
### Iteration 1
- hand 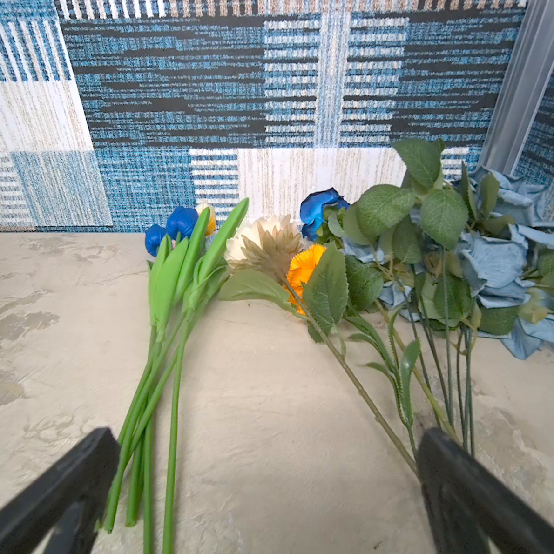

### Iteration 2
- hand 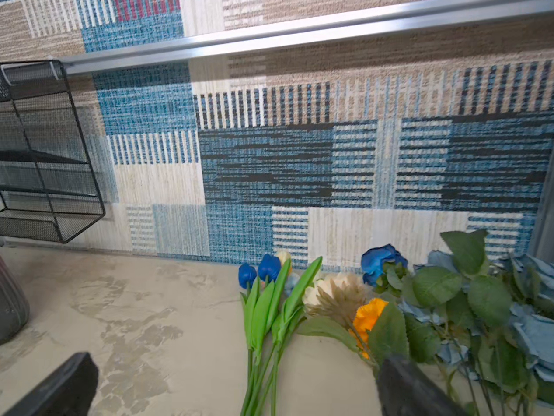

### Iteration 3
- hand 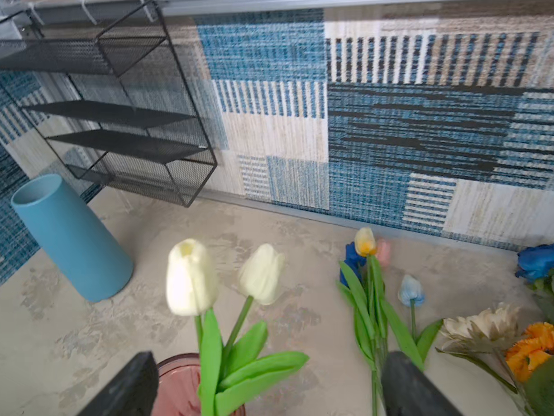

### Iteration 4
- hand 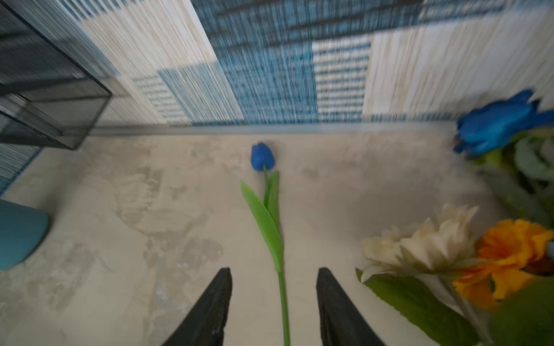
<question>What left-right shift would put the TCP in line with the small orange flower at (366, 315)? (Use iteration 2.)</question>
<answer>0.167 metres right</answer>
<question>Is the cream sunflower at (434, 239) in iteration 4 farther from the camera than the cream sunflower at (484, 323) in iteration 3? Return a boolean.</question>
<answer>False</answer>
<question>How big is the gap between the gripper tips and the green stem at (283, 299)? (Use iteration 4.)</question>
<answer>0.135 metres</answer>
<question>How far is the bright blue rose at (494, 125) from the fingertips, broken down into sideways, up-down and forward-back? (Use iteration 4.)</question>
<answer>0.210 metres right; 0.040 metres up; 0.118 metres forward</answer>
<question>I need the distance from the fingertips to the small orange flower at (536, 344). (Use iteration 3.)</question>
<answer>0.427 metres</answer>
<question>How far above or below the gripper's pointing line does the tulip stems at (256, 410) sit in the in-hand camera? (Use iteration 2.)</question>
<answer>0.229 metres down</answer>
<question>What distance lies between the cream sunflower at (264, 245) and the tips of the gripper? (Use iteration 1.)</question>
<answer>0.223 metres</answer>
